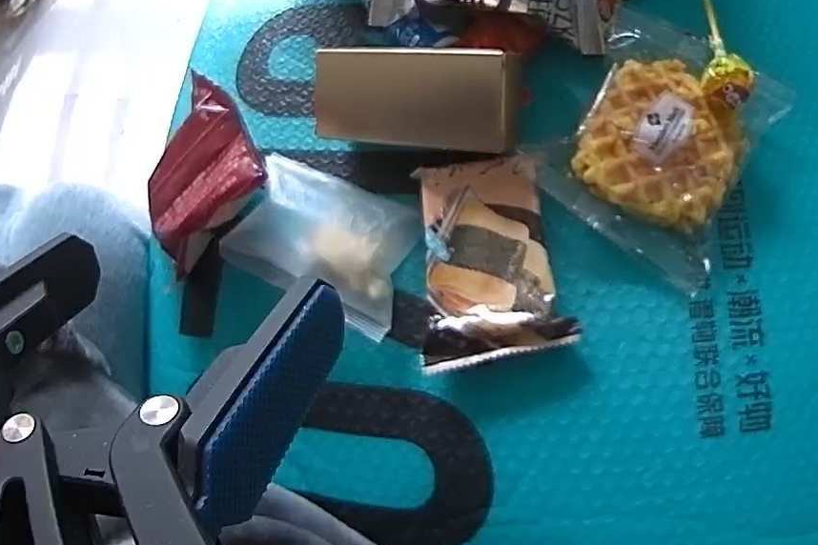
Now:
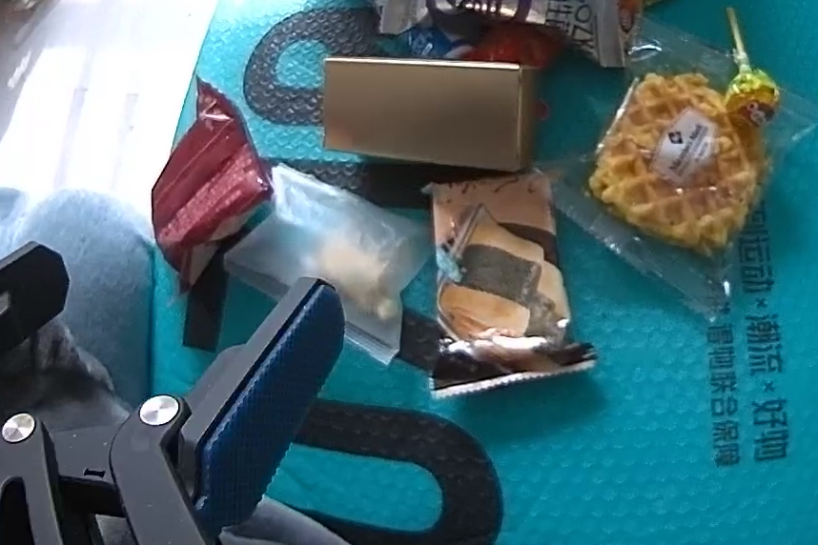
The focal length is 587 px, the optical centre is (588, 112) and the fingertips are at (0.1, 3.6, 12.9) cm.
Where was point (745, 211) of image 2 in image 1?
[722, 190]
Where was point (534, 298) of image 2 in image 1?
[520, 275]
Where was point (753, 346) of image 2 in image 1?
[734, 320]
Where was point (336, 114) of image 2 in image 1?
[327, 104]
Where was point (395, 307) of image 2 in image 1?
[385, 287]
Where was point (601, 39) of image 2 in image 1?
[580, 27]
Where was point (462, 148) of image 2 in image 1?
[449, 132]
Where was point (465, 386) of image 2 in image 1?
[455, 361]
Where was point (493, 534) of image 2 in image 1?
[484, 511]
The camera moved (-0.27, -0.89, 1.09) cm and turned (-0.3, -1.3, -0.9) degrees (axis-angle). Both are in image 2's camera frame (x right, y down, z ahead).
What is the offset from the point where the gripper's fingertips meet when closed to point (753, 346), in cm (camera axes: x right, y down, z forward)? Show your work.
In image 1: (734, 320)
Lens distortion: too large to triangulate
Depth: about 24.1 cm
Right of the camera: about 7.4 cm
Down from the camera: about 10.5 cm
Offset = (right, down, depth) - fingertips = (7.4, 10.5, 24.1) - (0.1, 3.6, 12.9) = (7.3, 6.9, 11.2) cm
If I closed now, would that point be between the fingertips? no
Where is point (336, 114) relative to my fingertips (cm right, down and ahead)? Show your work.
In image 1: (327, 104)
Lens distortion: too large to triangulate
Depth: about 25.4 cm
Right of the camera: about -11.7 cm
Down from the camera: about 0.1 cm
Offset = (right, down, depth) - fingertips = (-11.7, 0.1, 25.4) - (0.1, 3.6, 12.9) = (-11.8, -3.5, 12.5) cm
If I closed now, would that point be between the fingertips? no
